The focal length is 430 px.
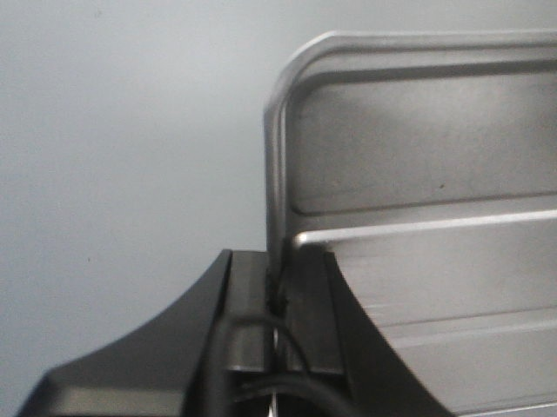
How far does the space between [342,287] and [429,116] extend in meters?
0.069

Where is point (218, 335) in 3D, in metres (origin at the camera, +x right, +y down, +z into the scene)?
(-0.009, 0.028, 0.082)

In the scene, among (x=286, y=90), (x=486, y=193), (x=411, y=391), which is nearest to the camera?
(x=411, y=391)

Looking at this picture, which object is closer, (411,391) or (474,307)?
(411,391)

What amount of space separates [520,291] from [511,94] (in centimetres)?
7.9

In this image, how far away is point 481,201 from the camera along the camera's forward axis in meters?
0.154

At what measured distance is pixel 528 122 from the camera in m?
0.147

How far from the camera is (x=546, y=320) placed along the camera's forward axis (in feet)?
0.571

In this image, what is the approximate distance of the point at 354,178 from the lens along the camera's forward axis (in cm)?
14.1

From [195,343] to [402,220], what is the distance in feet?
0.321

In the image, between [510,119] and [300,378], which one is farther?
[510,119]

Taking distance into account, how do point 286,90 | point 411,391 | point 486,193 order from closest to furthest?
1. point 411,391
2. point 286,90
3. point 486,193

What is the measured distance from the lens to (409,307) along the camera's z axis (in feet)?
0.544

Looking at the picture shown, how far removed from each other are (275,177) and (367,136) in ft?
0.121

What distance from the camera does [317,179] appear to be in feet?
0.451

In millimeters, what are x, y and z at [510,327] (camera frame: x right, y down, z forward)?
(98, 56, 175)

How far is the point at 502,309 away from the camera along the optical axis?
0.563ft

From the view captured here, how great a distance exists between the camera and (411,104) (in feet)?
0.448

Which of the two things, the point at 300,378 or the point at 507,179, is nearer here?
the point at 300,378

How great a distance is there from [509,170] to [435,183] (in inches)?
1.11

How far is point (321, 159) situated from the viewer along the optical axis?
13.6 cm

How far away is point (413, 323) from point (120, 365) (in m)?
0.133

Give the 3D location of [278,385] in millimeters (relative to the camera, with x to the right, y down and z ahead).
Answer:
(2, 36, 79)
